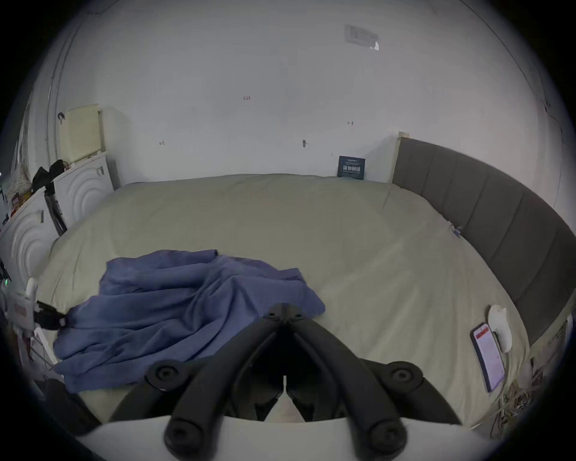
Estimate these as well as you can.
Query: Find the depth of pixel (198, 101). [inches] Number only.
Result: 29.1
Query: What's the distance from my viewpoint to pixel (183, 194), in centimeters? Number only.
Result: 67.9
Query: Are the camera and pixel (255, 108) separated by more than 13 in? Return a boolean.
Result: True
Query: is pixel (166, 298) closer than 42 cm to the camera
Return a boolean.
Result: True
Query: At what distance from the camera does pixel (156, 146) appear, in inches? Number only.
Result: 34.0
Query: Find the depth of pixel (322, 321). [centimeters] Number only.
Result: 24.1
